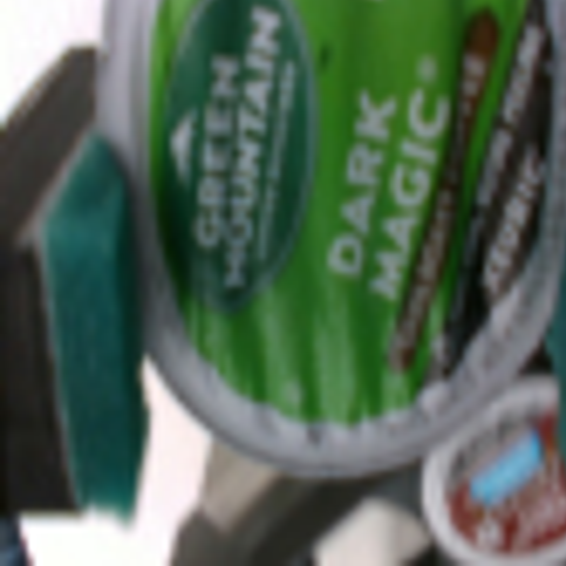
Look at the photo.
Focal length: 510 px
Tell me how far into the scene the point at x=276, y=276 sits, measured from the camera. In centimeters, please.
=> 10.9 cm.
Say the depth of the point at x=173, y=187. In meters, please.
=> 0.103 m.
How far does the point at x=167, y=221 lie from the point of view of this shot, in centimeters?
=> 10.7 cm.
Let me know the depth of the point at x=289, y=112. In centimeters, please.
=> 9.3 cm.
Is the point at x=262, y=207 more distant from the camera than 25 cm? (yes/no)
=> No.
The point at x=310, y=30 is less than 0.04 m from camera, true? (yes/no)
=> No.
